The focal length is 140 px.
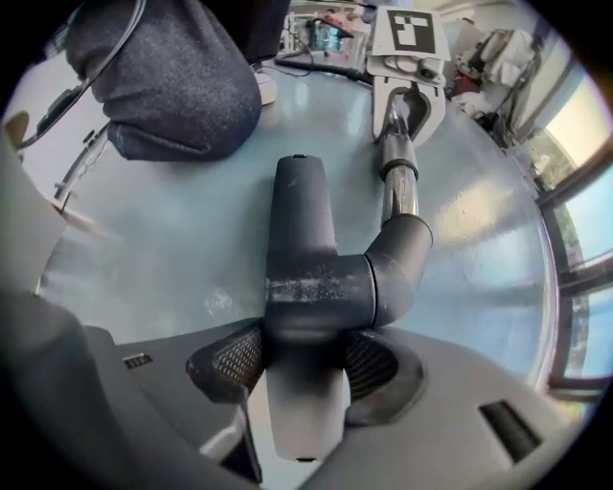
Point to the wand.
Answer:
(402, 188)

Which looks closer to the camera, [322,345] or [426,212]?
[322,345]

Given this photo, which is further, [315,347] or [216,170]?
[216,170]

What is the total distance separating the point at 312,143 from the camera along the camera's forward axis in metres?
0.188

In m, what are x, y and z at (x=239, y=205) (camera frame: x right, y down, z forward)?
(-0.083, -0.054, 0.171)

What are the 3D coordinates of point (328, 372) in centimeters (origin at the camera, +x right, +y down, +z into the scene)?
(1.7, 9.7, 9.1)

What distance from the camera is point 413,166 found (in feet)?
0.440

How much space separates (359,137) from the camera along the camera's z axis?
7.64 inches

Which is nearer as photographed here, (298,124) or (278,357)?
(278,357)

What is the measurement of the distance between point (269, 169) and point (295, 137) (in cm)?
7.4

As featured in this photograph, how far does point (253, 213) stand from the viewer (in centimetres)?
17.0

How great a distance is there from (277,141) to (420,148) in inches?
10.07

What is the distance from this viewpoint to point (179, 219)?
0.167 metres

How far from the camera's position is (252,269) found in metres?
0.161

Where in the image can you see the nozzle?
(306, 283)

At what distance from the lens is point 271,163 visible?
180 millimetres

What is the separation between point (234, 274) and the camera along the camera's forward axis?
16.0 centimetres

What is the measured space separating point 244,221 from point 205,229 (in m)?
0.056
